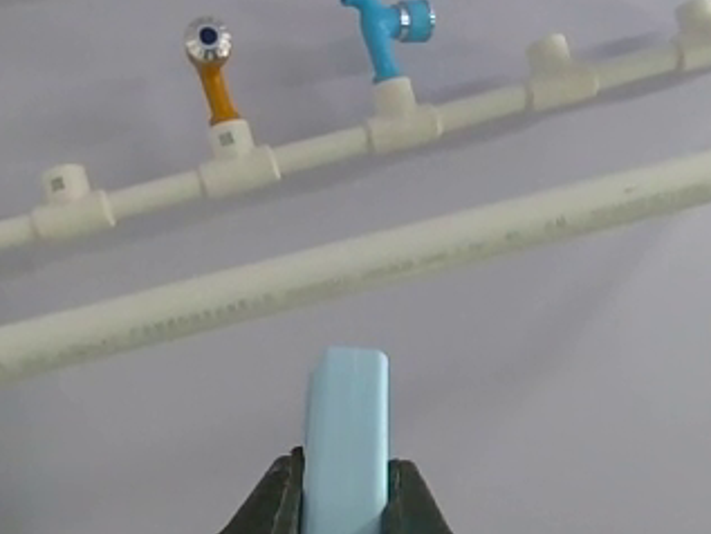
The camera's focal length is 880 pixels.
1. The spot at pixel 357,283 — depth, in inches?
16 in
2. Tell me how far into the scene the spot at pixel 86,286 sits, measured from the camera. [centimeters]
84 cm
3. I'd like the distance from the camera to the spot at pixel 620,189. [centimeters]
40 cm
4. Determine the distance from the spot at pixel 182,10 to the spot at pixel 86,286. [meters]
0.29 m
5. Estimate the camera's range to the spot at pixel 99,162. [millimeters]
864 mm
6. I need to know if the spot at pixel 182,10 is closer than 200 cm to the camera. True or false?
true
